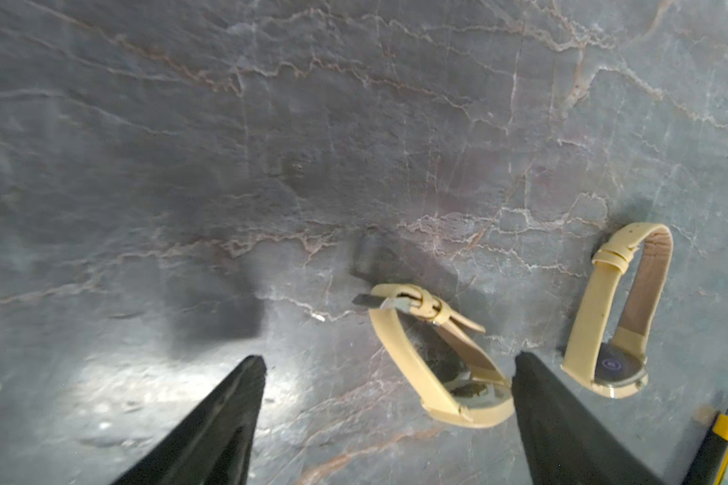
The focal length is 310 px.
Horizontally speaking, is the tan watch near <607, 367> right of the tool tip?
yes
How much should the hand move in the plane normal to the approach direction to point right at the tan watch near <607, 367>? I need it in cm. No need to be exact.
Right by 12 centimeters, then down by 6 centimeters.
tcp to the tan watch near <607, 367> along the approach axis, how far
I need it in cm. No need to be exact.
5 centimeters.
